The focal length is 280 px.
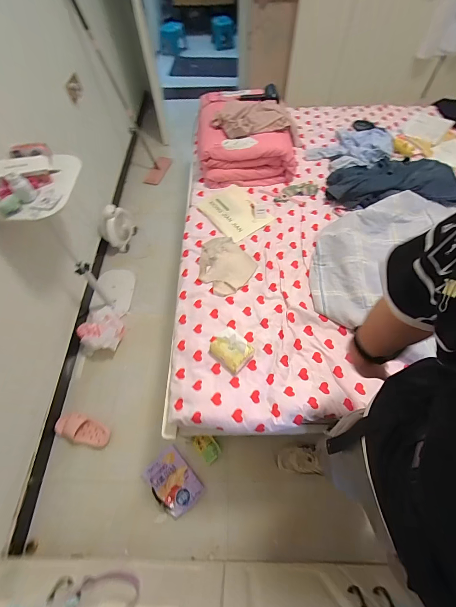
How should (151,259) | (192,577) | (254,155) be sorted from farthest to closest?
1. (151,259)
2. (254,155)
3. (192,577)

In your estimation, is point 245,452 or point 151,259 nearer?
point 245,452

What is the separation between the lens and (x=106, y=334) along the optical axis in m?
1.42

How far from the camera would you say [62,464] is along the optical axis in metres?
1.23

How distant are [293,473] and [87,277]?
49.88 inches

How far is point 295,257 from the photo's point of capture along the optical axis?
3.839 ft

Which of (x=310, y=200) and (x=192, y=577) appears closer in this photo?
(x=192, y=577)

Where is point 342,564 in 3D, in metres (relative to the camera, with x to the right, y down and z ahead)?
(0.393, 0.895, 1.027)

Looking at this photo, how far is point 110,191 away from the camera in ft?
5.74

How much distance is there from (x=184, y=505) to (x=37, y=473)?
0.62 metres

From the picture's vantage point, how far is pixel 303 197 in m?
1.36

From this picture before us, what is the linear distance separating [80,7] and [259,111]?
1.21 metres

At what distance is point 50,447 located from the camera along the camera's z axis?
1.27 metres

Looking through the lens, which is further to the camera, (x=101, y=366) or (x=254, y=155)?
(x=101, y=366)

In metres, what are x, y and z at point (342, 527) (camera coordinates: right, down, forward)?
(0.429, 0.838, 1.114)

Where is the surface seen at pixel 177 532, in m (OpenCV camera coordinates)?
(-0.196, 0.875, 1.139)

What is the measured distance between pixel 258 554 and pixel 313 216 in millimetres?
1372

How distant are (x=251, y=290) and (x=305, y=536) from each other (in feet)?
3.11

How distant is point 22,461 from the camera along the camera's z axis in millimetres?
1167

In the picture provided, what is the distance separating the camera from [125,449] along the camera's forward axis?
1298mm

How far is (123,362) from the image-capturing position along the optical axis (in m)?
1.48

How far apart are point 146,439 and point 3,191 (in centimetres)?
113.6

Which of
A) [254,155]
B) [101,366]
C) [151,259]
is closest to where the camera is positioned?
[254,155]
